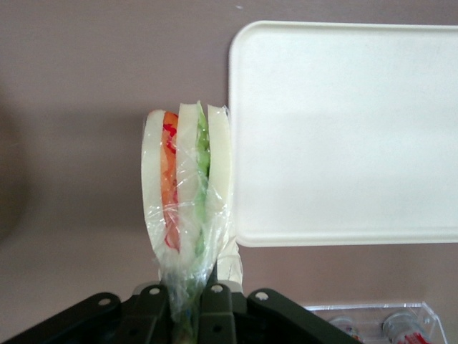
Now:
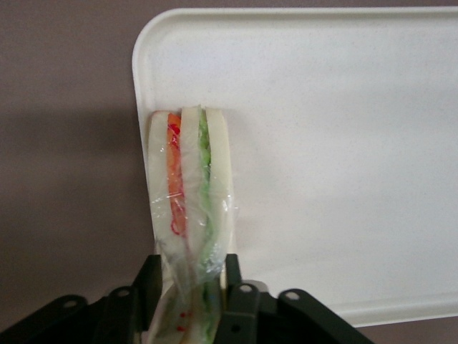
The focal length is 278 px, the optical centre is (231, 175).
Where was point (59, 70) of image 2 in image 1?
[182, 56]
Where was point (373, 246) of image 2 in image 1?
[373, 186]
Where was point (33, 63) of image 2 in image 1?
[169, 52]
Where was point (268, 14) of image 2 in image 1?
[313, 26]
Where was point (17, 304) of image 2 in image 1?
[134, 210]
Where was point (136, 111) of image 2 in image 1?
[225, 84]
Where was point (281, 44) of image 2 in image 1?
[320, 45]
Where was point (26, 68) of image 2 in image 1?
[164, 55]
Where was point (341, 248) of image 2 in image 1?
[350, 186]
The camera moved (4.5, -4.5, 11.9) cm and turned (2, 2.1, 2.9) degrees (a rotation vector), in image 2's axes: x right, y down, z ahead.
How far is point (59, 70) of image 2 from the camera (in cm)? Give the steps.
In image 1: (182, 56)
Lens distortion: small
Without the rotation = (182, 56) rotated by (-2, -2.1, -2.9) degrees = (166, 69)
Disparity in x = 166 - 59 = 107 px
Pixels from centre = 166 - 231 = -65 px
Depth = (focal length × move right - pixels from centre × move ahead) / disparity = (278 × 4.5 - (-65) × 11.9) / 107 = (1251 - (-773.5)) / 107 = 2024.5 / 107 = 18.9 cm
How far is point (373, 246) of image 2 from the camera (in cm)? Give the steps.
In image 1: (373, 186)
Lens distortion: small
Without the rotation = (373, 186) rotated by (-2, -2.1, -2.9) degrees = (361, 189)
Disparity in y = 189 - 246 = -57 px
Pixels from centre = 189 - 175 = 14 px
Depth = (focal length × move down - pixels from centre × move ahead) / disparity = (278 × (-4.5) - 14 × 11.9) / (-57) = (-1251 - 166.6) / (-57) = -1417.6 / (-57) = 24.9 cm
